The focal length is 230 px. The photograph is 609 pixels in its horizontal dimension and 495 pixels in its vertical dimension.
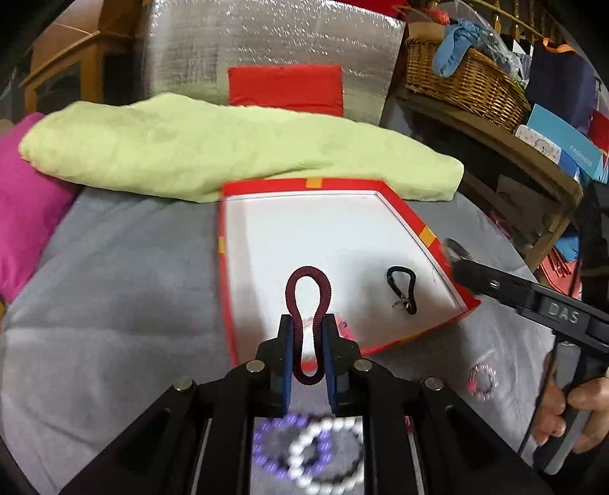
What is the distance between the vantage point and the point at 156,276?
21.5cm

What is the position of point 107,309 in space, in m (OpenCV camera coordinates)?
(-0.202, 0.050, 0.172)

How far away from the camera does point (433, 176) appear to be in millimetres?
398

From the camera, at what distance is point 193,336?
180 mm

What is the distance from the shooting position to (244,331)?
0.186m

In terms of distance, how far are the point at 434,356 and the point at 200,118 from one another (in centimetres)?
48.8

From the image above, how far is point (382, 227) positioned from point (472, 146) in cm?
83.6

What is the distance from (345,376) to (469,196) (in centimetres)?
99.6

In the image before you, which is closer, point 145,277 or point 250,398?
point 250,398

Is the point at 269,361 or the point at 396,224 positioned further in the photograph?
the point at 396,224

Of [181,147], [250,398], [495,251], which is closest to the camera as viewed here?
[250,398]

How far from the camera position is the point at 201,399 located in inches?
2.46

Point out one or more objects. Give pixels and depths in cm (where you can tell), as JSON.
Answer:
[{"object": "dark red coiled band", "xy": [307, 301]}, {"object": "black cord", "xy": [401, 289]}, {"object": "grey cloth", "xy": [113, 305], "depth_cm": 17.8}, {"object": "red box", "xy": [304, 184], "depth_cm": 34.6}, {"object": "blue card", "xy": [567, 146]}]

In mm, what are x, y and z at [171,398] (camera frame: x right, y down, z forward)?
(-43, 44, 57)

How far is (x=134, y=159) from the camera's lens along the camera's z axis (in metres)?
0.234

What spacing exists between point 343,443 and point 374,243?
0.769 ft

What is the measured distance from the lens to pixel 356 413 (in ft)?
0.225

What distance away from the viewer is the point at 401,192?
39.5 centimetres
